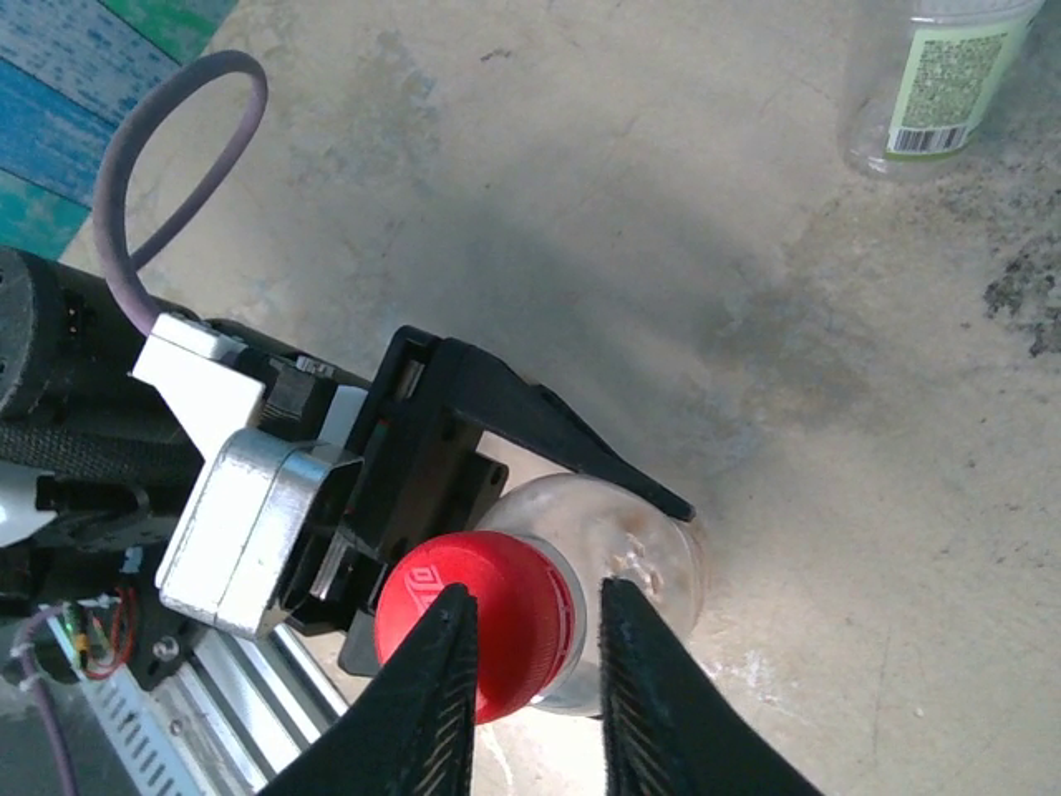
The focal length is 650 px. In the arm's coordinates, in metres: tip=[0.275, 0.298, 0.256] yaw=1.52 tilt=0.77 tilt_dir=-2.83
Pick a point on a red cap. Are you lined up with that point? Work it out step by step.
Red cap: pixel (528, 634)
Going straight down, the gripper lands at: (560, 609)
Error right in the picture ≈ -0.005 m
Error up in the picture ≈ -0.004 m
Picture right, in the arm's axes = (cos(yaw), sin(yaw)) = (cos(1.52), sin(1.52)) = (0.051, 0.999)
Picture up, in the arm's axes = (-sin(yaw), cos(yaw)) = (-0.999, 0.051)
Move = error right × picture right + error up × picture up = -0.005 × (0.051, 0.999) + (-0.004) × (-0.999, 0.051) = (0.004, -0.005) m
Goal = tip + move = (0.275, 0.298) + (0.004, -0.005) = (0.279, 0.293) m
Distance to move = √(0.004² + (-0.005)²) = 0.006 m
Lined up (within 0.02 m)? 0.006 < 0.02, so yes
